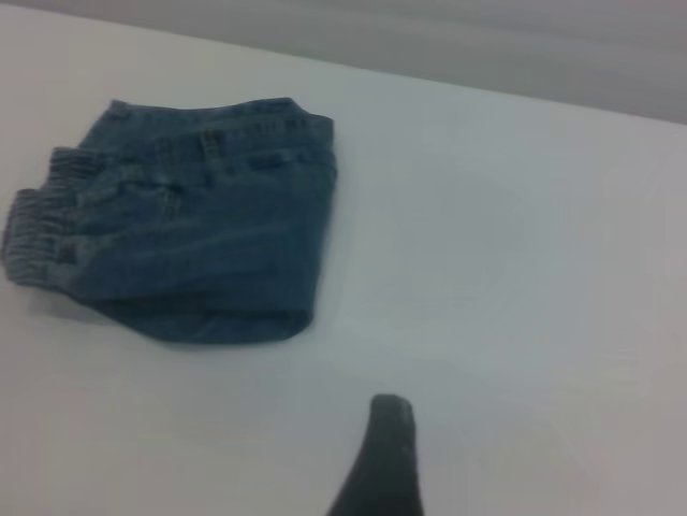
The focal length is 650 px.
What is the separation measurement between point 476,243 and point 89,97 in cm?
45.7

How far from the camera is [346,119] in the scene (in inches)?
28.13

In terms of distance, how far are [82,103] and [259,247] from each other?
1.043 ft

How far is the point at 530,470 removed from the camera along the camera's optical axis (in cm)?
46.2

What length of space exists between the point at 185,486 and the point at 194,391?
7.2 centimetres

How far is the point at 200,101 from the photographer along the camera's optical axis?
2.400 feet

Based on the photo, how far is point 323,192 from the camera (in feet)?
2.004

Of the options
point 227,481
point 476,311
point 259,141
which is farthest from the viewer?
point 259,141

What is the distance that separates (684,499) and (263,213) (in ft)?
1.284

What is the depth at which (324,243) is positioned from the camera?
0.596 m

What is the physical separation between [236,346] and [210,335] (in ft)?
0.081

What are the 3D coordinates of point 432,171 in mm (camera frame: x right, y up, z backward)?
(95, 93, -660)

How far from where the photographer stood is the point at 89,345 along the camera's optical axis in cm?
52.2

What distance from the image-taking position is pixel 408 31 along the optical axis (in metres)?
0.796

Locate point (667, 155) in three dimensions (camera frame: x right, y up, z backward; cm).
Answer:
(33.7, 11.1, -67.4)

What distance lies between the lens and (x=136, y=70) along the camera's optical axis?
77.1 cm

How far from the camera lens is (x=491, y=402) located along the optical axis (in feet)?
1.621

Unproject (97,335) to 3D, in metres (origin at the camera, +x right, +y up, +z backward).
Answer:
(-0.192, -0.058, -0.526)

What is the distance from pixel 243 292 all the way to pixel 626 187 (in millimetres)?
390

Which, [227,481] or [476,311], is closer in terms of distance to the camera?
[227,481]

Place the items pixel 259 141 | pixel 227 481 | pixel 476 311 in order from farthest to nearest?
pixel 259 141 > pixel 476 311 > pixel 227 481

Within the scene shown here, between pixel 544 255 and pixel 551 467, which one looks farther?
pixel 544 255
